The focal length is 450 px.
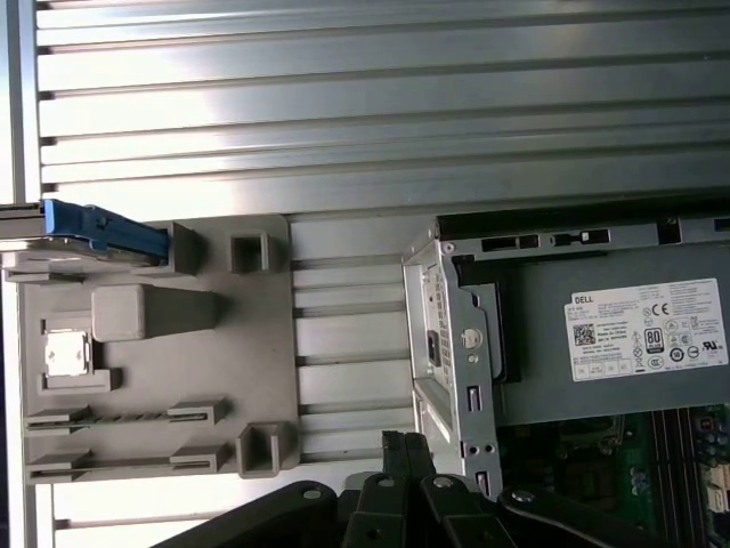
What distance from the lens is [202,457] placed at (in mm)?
337

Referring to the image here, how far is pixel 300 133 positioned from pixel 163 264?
15.3 cm

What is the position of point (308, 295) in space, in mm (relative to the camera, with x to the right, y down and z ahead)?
(-46, 13, 372)

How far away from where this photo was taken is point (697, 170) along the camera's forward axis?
0.378 meters

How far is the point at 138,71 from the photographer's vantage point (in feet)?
1.245

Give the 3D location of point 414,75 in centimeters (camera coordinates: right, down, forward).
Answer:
(4.2, -17.2, 38.1)

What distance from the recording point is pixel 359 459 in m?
0.368

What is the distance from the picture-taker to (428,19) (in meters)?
0.383

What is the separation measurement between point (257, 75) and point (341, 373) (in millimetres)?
260

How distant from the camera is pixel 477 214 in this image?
8.23 inches

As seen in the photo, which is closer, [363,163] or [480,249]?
[480,249]

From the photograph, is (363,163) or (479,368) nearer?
(479,368)

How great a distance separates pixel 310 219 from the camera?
37.5 cm

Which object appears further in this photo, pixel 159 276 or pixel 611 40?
pixel 611 40

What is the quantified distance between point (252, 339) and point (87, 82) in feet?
0.854

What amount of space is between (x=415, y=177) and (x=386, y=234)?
54 mm

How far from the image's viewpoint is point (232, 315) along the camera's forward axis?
36.6cm
